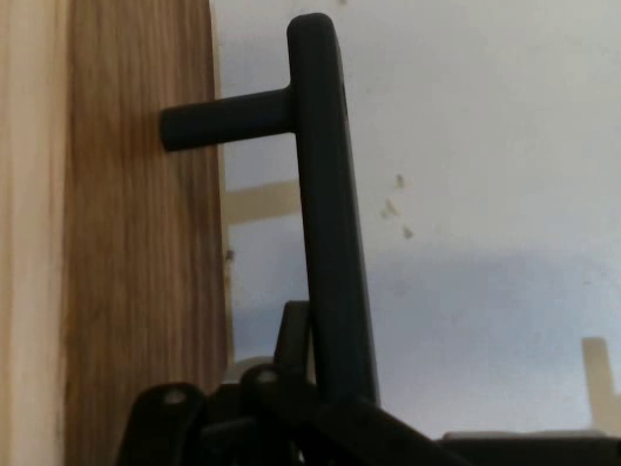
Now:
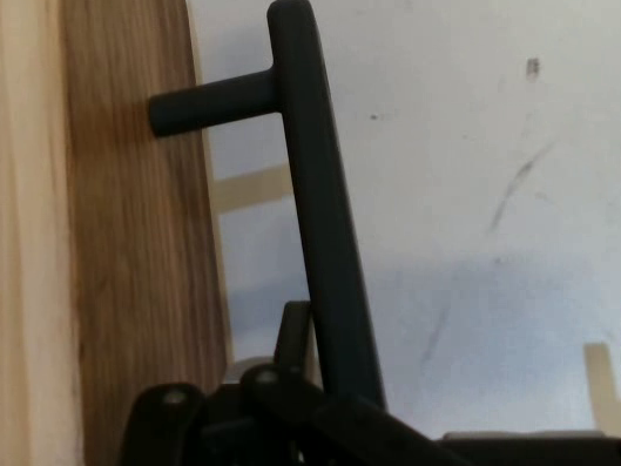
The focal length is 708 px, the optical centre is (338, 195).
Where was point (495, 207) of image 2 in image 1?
out of view
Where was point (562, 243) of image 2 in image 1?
out of view
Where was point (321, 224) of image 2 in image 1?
moved
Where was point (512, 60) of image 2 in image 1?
out of view
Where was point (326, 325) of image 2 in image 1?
moved
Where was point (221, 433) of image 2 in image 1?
on the gripper
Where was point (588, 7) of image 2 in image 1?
out of view
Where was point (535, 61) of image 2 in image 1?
out of view
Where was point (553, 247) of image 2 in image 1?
out of view
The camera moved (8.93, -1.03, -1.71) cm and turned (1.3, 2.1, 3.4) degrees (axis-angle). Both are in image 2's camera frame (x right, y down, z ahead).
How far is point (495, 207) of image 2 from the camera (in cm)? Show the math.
In image 1: out of view, so can't triangulate
Estimated depth ≈ 25.8 cm
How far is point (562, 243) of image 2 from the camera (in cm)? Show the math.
In image 1: out of view, so can't triangulate
Estimated depth ≈ 24.9 cm
